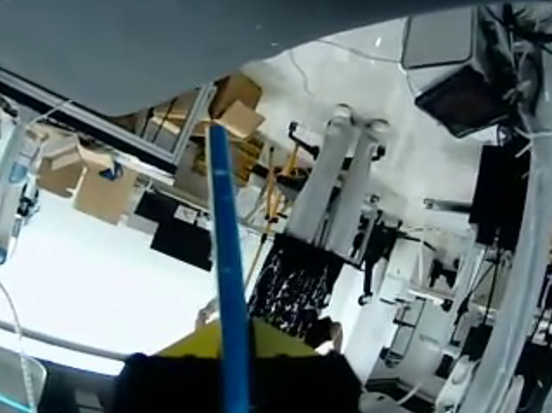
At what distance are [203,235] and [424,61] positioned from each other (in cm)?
264.9

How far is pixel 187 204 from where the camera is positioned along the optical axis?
301.0cm

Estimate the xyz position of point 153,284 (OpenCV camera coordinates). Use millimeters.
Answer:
(-1163, 764, 3304)

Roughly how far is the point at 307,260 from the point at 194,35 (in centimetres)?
158.6

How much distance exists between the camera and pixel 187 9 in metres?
0.220

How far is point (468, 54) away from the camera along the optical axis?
2.425 ft

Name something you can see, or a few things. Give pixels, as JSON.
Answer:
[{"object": "insole", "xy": [231, 325]}]

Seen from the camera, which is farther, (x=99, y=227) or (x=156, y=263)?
(x=156, y=263)

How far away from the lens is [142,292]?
3.262 meters

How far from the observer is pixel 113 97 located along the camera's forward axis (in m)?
0.500

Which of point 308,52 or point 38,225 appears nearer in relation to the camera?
point 308,52

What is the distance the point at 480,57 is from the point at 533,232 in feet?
1.436

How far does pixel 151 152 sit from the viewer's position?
1312 mm

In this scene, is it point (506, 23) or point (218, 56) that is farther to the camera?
point (506, 23)

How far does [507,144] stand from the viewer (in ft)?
3.336

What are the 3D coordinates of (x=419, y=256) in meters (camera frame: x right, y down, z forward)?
(1.836, 0.651, 4.359)

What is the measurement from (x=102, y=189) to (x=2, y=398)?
1.449 meters

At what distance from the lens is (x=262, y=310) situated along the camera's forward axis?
1.751 meters
